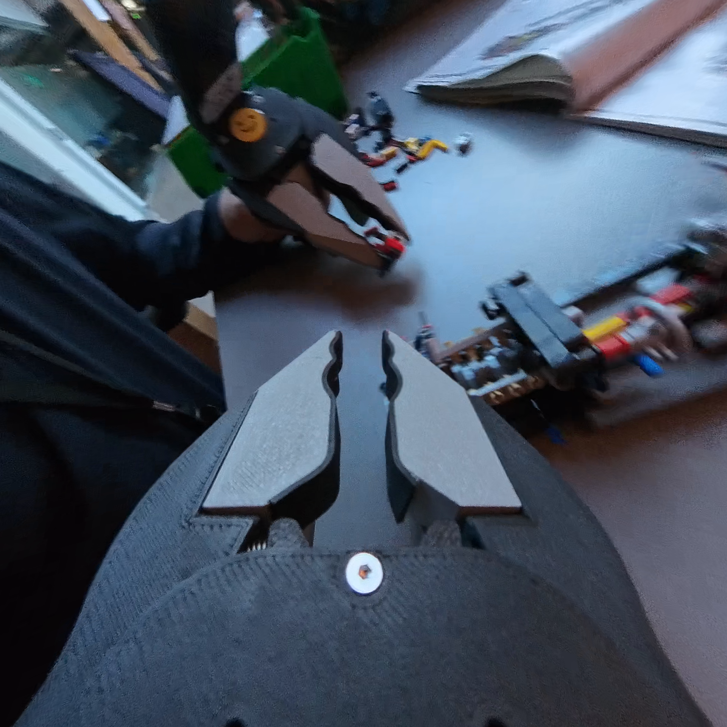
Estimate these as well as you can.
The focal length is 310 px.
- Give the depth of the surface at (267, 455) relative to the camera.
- approximately 7.5 cm
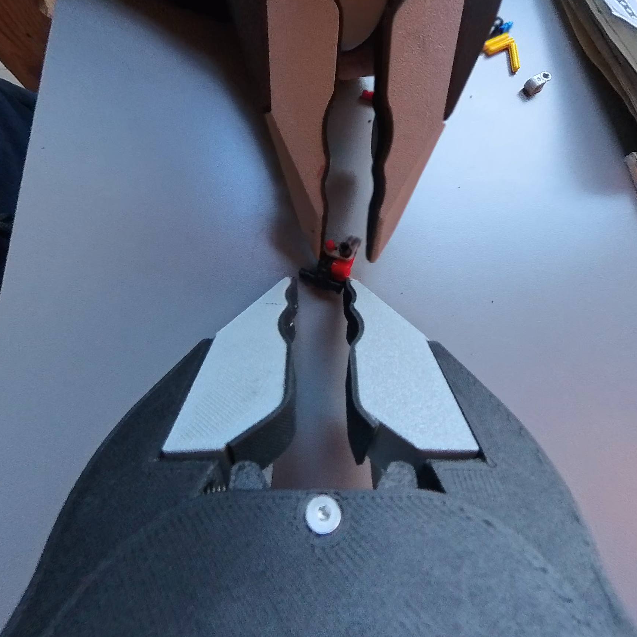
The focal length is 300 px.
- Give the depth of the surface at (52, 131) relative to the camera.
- approximately 16.5 cm
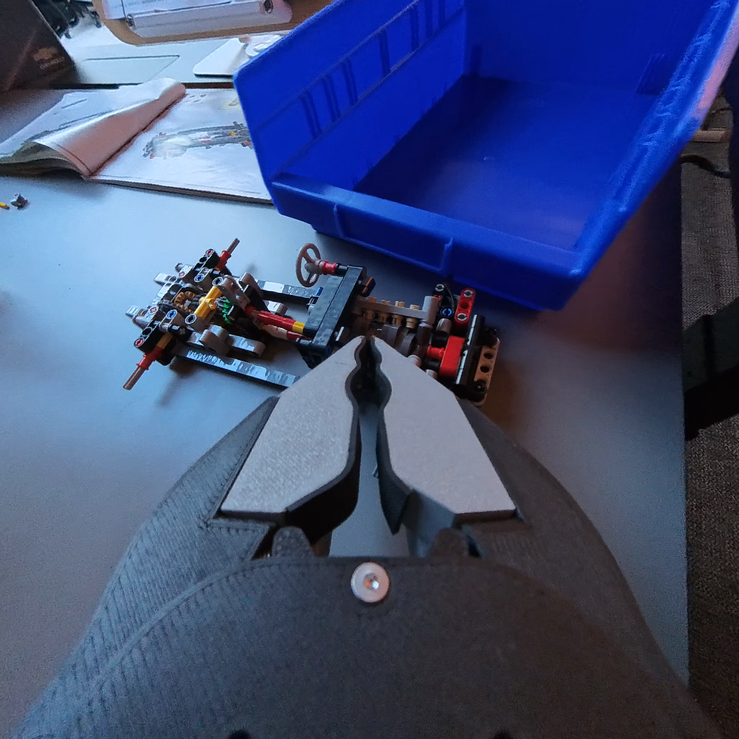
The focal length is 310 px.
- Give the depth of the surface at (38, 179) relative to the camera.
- approximately 38.7 cm
